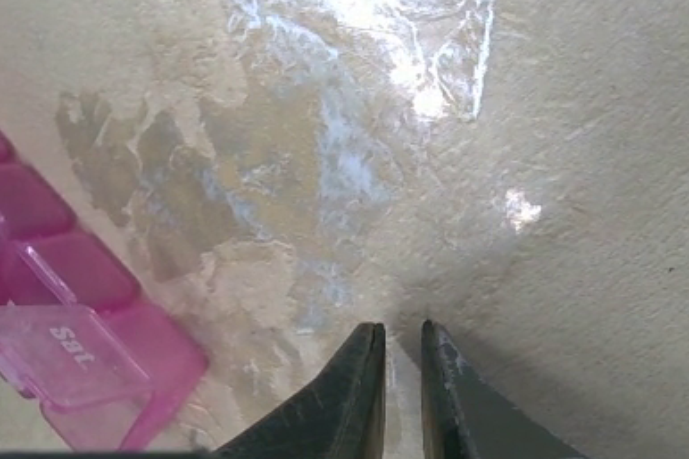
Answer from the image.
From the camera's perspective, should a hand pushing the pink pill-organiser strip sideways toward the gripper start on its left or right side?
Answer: left
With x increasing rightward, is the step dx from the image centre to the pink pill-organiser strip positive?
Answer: no
